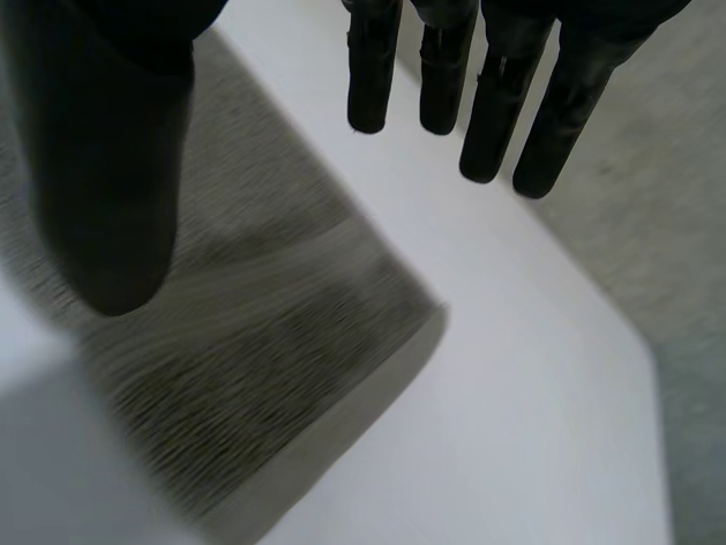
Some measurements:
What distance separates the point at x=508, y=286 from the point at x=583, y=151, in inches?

roughly 10.6 in

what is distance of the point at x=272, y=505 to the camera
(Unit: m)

roughly 0.185 m

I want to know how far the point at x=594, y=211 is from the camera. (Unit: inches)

roughly 23.9 in

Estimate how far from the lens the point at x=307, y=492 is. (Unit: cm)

roughly 19.7 cm

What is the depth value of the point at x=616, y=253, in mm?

roughly 612 mm

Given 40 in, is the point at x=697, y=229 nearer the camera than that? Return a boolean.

true

